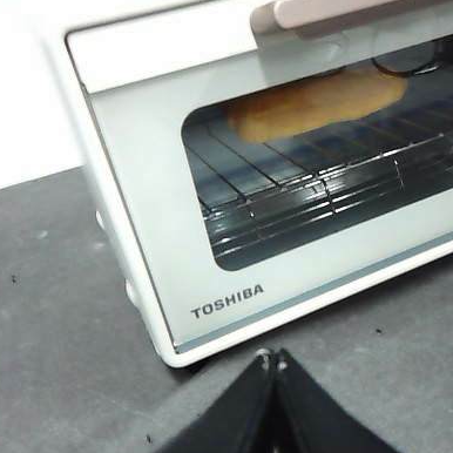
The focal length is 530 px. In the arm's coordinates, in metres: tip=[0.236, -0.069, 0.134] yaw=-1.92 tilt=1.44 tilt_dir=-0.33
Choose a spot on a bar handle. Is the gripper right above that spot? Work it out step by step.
Bar handle: at (377, 0)
Spot straight below the gripper: below the image
Gap right in the image: about 0.053 m
Gap up in the image: about 0.143 m
Image right, in the arm's axes = (cos(yaw), sin(yaw)) = (cos(-1.92), sin(-1.92)) = (-0.342, -0.940)
Image up, in the arm's axes = (-sin(yaw), cos(yaw)) = (0.940, -0.342)
Move = gap right * image right + gap up * image up = 0.053 * (-0.342, -0.940) + 0.143 * (0.940, -0.342) = (0.116, -0.099) m
Goal = tip + move = (0.236, -0.069) + (0.116, -0.099) = (0.352, -0.168) m
Distance to move = sqrt(0.116^2 + (-0.099)^2) = 0.153 m
Lined up (within 0.02 m)? 0.153 >= 0.02, so no
